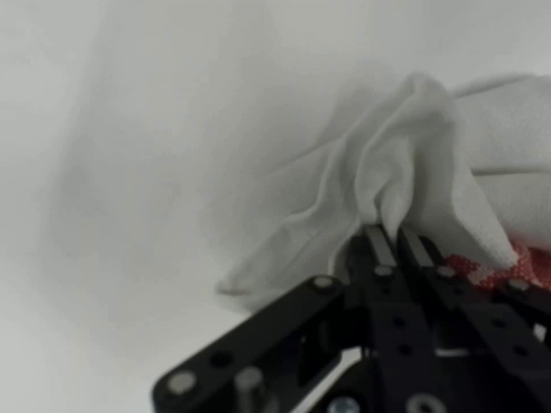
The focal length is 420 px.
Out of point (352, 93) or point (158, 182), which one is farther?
point (158, 182)

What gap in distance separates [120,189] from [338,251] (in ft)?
0.340

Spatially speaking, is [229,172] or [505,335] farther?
[229,172]

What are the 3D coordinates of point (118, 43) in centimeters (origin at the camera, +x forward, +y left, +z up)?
(17.6, 6.3, 6.6)

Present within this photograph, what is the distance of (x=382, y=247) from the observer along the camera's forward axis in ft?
0.478

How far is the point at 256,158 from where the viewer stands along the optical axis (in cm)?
18.1

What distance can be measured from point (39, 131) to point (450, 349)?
18.7cm

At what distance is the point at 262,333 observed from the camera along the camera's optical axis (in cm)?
9.9

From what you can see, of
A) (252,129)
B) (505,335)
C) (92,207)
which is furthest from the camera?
(92,207)

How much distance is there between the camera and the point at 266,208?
0.188 metres

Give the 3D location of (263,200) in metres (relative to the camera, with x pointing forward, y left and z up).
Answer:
(0.186, 0.005, 0.003)

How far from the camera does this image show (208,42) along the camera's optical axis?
169mm

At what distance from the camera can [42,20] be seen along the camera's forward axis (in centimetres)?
17.9

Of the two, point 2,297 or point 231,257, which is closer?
point 231,257

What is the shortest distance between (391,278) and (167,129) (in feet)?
0.376

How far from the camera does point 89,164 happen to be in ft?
0.643

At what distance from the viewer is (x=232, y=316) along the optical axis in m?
0.209

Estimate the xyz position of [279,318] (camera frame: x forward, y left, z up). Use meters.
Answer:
(0.105, -0.001, -0.028)

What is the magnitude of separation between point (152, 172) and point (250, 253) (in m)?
0.056

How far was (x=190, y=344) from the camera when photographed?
0.717 ft

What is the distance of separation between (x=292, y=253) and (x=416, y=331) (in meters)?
0.091

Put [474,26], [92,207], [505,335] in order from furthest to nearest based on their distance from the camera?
[92,207] → [474,26] → [505,335]
